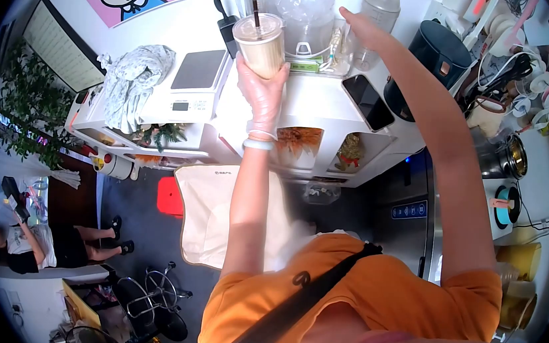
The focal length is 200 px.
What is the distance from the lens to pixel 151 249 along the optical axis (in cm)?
144.0

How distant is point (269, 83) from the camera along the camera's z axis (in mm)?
355

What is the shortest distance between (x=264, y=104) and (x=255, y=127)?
47 mm

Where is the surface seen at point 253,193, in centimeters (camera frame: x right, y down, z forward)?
(-4.0, 4.2, 38.1)

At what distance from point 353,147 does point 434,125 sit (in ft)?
2.013

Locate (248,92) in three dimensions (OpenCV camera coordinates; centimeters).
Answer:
(-4.8, -14.7, 35.8)

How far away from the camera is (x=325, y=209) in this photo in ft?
4.384

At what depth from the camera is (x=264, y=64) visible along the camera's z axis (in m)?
0.338

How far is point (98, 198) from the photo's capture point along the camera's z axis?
5.317 feet

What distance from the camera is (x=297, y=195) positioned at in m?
1.047

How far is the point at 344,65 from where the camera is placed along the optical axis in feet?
1.393

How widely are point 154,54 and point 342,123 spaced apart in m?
0.616

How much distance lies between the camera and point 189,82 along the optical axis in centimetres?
48.1

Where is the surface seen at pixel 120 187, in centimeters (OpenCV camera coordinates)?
(-154.2, 17.1, 160.4)

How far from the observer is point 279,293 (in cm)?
22.9

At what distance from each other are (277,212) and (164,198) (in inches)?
31.13
